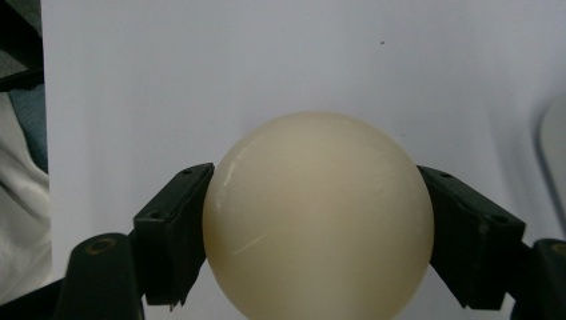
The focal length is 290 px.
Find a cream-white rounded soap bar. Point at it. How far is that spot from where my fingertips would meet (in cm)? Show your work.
Where the fingertips would meet: pixel (305, 182), depth ≈ 11.2 cm
Cream-white rounded soap bar: pixel (319, 224), depth ≈ 7.1 cm
Ahead = object depth − fingertip depth = 7.1 − 11.2 = -4.1 cm
Right of the fingertips ≈ 0.0 cm
Down from the fingertips ≈ 0.8 cm
Distance = √(ahead² + right² + down²) = √((-4.1)² + 0.0² + 0.8²) = 4.2 cm
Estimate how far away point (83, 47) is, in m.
0.149
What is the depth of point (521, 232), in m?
0.062
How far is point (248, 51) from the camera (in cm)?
14.2
